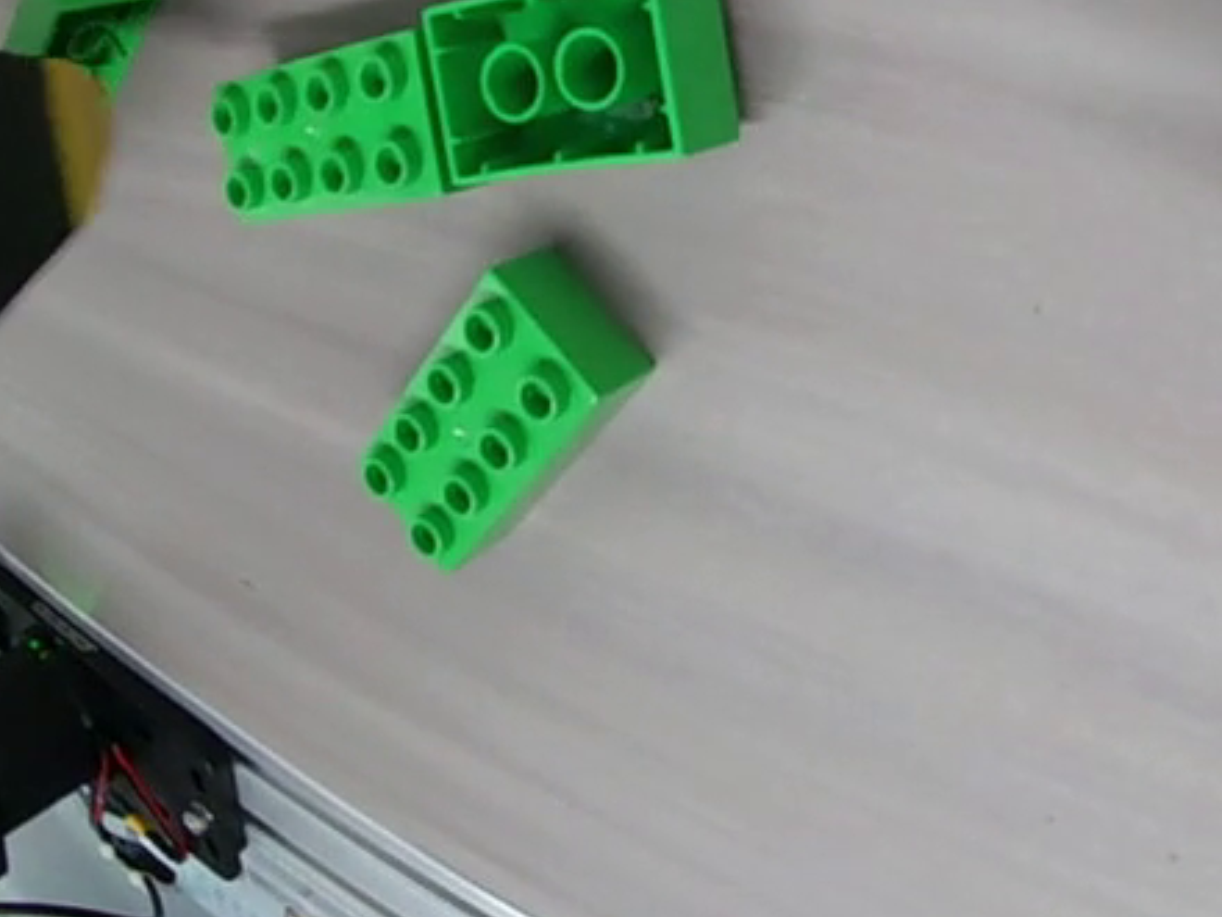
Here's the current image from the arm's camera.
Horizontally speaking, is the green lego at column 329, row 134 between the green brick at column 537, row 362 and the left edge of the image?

yes

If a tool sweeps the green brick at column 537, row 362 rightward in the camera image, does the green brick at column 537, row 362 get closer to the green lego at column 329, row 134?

no

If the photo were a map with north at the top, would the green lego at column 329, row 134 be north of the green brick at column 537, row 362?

yes

